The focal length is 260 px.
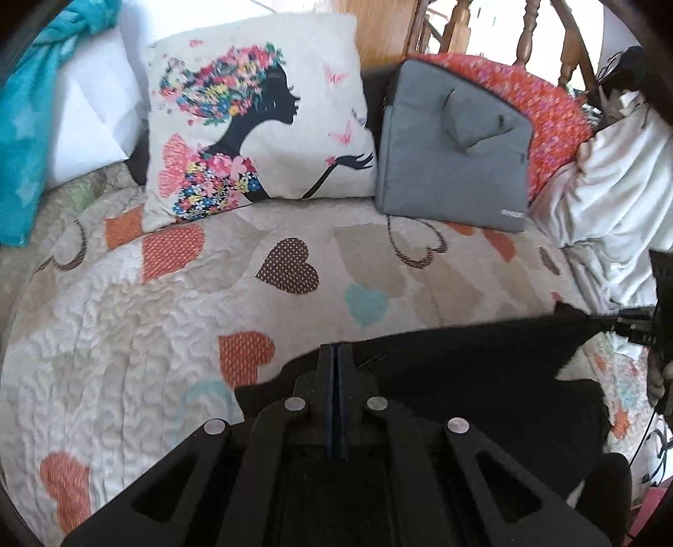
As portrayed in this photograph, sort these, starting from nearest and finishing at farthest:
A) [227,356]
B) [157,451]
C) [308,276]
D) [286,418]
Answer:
1. [286,418]
2. [157,451]
3. [227,356]
4. [308,276]

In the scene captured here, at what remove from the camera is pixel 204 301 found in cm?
25.7

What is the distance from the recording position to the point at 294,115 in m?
0.29

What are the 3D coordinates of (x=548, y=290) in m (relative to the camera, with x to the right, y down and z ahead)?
(0.422, 0.013, 0.383)

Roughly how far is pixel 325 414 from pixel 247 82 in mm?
372

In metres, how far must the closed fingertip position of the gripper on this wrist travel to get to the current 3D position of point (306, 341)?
0.13

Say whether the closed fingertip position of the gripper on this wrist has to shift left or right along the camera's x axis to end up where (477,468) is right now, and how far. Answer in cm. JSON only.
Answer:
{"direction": "right", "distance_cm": 3.8}

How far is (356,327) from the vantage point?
0.910ft

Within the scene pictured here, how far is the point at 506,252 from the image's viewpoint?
41.7 cm

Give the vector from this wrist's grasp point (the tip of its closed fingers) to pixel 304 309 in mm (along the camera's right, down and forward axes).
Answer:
(-33, -7, 149)

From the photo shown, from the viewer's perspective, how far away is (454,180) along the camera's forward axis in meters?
0.40

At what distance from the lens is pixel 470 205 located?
0.42 metres

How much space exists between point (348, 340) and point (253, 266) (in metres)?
0.14

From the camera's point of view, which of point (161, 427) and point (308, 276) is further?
point (308, 276)

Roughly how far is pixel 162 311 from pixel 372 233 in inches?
11.69

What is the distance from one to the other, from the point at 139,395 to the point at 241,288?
0.16 m

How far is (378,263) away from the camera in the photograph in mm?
339

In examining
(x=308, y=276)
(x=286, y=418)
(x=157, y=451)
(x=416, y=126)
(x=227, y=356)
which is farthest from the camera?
(x=416, y=126)

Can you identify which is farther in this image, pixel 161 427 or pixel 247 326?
pixel 247 326

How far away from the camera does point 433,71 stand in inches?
11.42

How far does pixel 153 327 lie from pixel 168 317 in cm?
2.2

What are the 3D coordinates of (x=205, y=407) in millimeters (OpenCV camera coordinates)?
(-116, 110, 191)

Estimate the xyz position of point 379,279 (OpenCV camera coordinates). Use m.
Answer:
(0.056, -0.005, 0.323)

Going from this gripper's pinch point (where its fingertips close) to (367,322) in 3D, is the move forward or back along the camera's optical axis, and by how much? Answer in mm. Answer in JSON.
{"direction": "forward", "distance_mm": 151}

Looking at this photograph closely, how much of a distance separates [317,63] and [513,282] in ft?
1.53

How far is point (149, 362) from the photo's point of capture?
197mm
